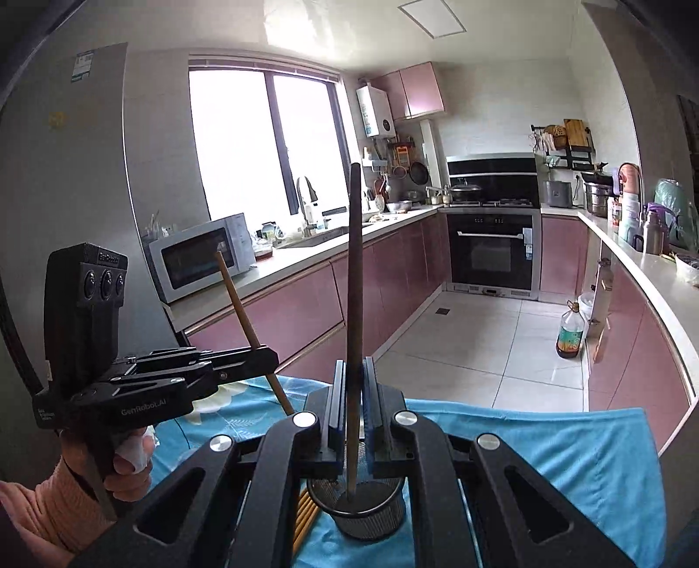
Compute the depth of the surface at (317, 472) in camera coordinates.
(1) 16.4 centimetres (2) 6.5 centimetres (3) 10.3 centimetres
2
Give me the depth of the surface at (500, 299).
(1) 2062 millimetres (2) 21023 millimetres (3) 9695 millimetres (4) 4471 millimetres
1
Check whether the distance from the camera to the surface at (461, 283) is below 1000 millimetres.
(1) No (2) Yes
1
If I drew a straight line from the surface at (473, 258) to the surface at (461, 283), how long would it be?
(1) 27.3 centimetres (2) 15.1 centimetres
1
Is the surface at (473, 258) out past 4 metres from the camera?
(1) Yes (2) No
2
